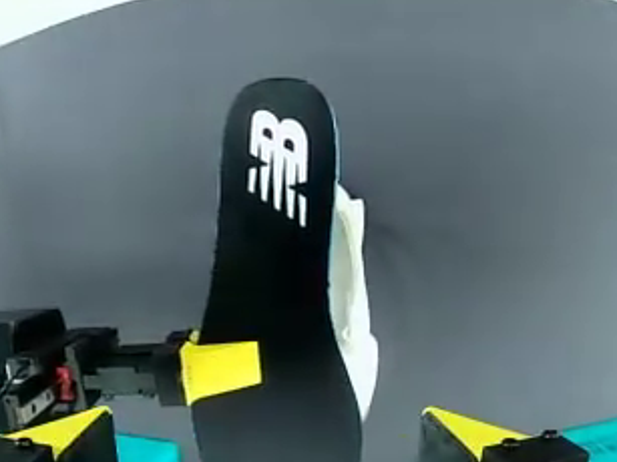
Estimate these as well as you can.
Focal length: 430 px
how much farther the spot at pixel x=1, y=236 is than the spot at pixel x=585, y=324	7.4 centimetres.
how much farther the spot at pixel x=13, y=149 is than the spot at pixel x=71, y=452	48.3 centimetres.
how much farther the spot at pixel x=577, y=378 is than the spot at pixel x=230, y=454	27.2 centimetres.
